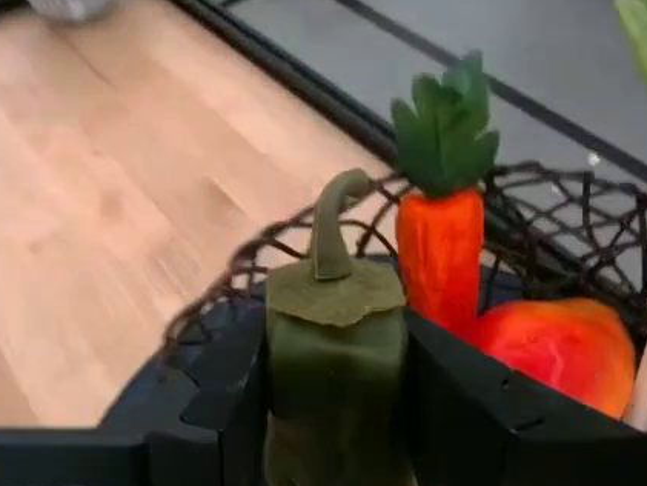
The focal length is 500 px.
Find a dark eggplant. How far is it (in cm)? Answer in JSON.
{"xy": [332, 377], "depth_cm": 8.7}
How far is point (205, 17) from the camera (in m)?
0.489
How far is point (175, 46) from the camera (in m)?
0.483
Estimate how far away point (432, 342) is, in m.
0.084
